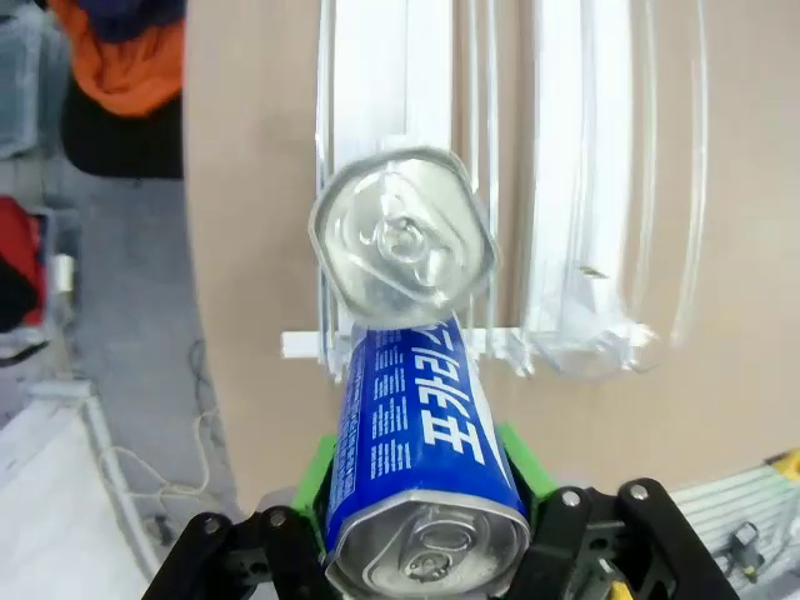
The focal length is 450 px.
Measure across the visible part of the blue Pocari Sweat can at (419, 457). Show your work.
Physical size ≈ 4.7 cm
Endpoints: (333, 461), (506, 455)
Size in the image = √((506 - 333)² + (461 - 455)²) = 173 px
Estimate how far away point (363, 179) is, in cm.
13.2
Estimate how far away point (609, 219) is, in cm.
26.3
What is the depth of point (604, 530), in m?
0.095
